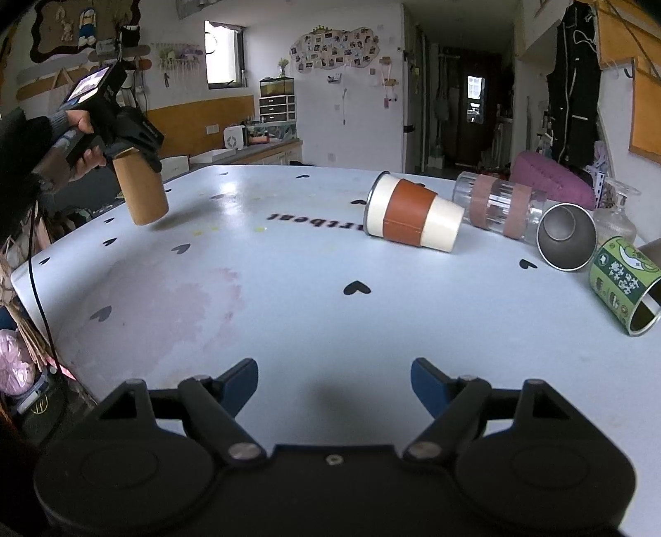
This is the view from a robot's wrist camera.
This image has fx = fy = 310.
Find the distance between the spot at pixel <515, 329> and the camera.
22.8 cm from the camera.

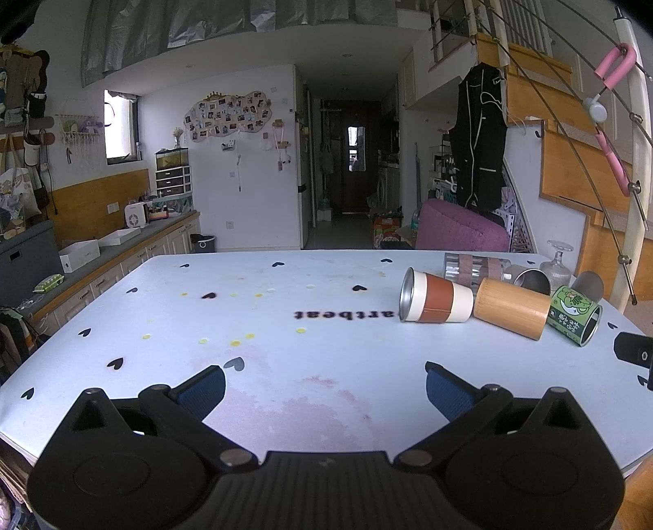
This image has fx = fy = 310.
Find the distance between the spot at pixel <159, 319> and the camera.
47.1 cm from the camera.

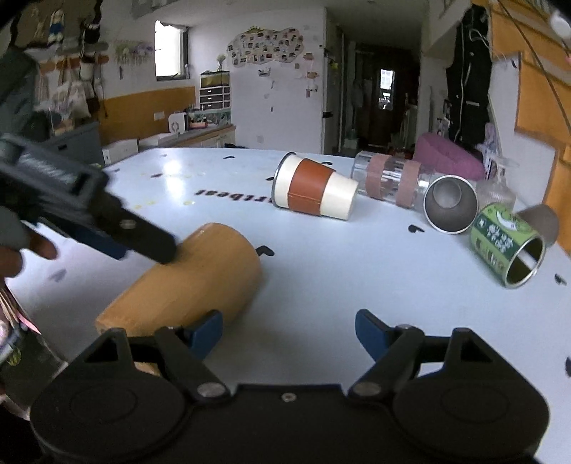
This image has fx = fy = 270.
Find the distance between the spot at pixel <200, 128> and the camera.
259.4 cm from the camera.

